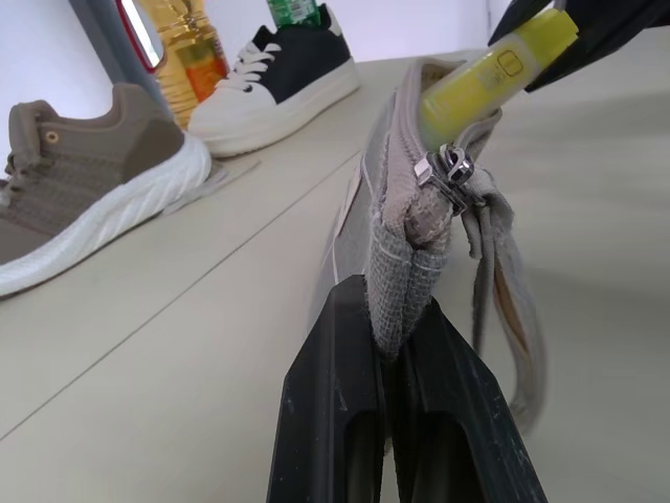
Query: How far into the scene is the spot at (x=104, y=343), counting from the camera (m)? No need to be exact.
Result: 0.25 m
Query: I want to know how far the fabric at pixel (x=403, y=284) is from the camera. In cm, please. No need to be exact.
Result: 6 cm
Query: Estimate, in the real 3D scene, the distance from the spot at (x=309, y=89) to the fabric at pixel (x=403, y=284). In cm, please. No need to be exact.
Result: 48 cm
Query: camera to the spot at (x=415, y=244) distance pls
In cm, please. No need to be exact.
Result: 6 cm
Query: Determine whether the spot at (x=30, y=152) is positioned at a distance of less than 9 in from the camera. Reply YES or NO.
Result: NO
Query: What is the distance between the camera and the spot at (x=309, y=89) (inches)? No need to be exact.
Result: 20 in
